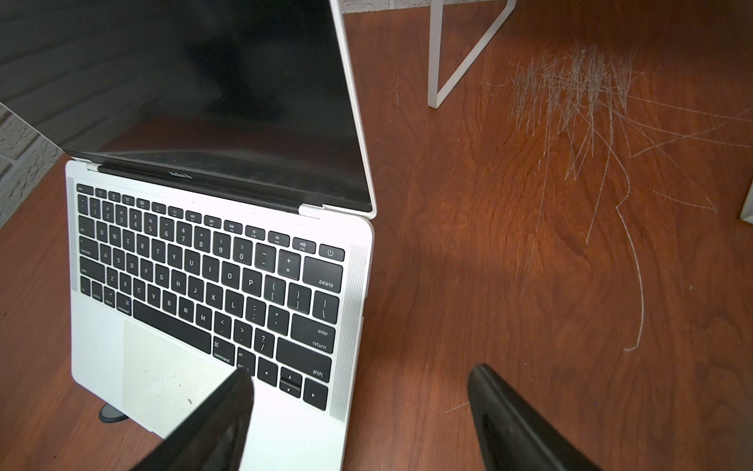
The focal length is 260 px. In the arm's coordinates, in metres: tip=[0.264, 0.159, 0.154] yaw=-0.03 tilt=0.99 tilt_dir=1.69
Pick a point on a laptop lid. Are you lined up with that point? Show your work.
Laptop lid: pixel (200, 94)
Where the gripper would land if it went straight down: (405, 386)
Error right in the picture: about -0.078 m
Error up in the picture: about 0.120 m
Picture right, in the arm's axes = (cos(yaw), sin(yaw)) = (cos(-0.03), sin(-0.03)) = (1.000, -0.030)
Picture up, in the arm's axes = (-sin(yaw), cos(yaw)) = (0.030, 1.000)
Move = error right * picture right + error up * picture up = -0.078 * (1.000, -0.030) + 0.120 * (0.030, 1.000) = (-0.074, 0.122) m
New position = tip + move = (0.264, 0.159) + (-0.074, 0.122) = (0.190, 0.281) m
Length of the move = sqrt((-0.074)^2 + 0.122^2) = 0.143 m
Lined up (within 0.02 m)? 0.143 >= 0.02, so no
